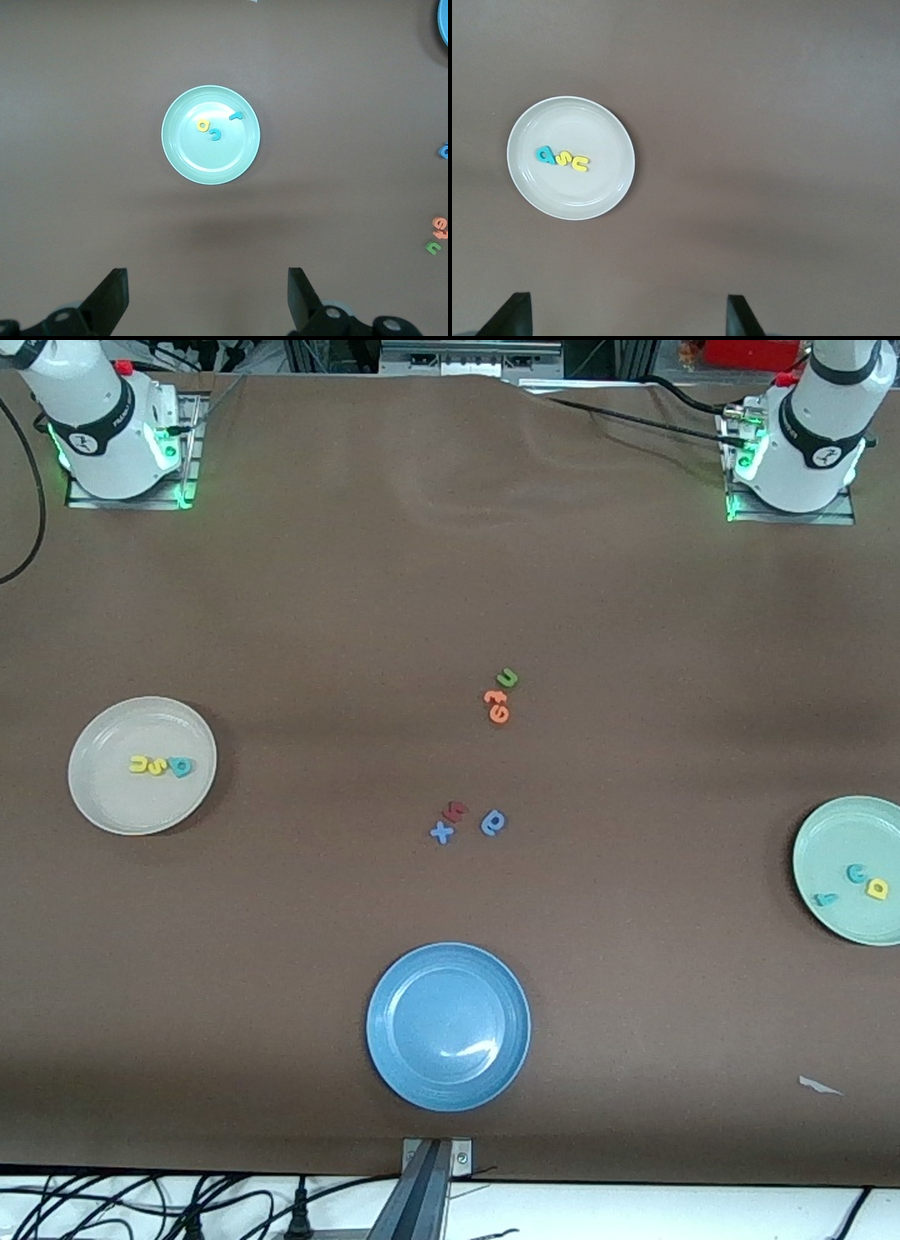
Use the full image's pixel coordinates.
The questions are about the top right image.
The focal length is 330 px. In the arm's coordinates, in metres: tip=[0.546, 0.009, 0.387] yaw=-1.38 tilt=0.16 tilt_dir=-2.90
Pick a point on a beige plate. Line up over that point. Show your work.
Beige plate: at (600, 189)
Where the gripper would land: (642, 152)
Gap right in the image ≈ -0.071 m
Gap up in the image ≈ -0.061 m
Image right, in the arm's axes = (cos(yaw), sin(yaw)) = (cos(-1.38), sin(-1.38)) = (0.190, -0.982)
Image up, in the arm's axes = (-sin(yaw), cos(yaw)) = (0.982, 0.190)
Move = gap right × image right + gap up × image up = -0.071 × (0.190, -0.982) + (-0.061) × (0.982, 0.190) = (-0.073, 0.058) m
Goal = tip + move = (0.546, 0.009) + (-0.073, 0.058) = (0.473, 0.067) m
Length of the move = √((-0.073)² + 0.058²) = 0.093 m
Lined up already (within 0.02 m)? 0.093 ≥ 0.02, so no
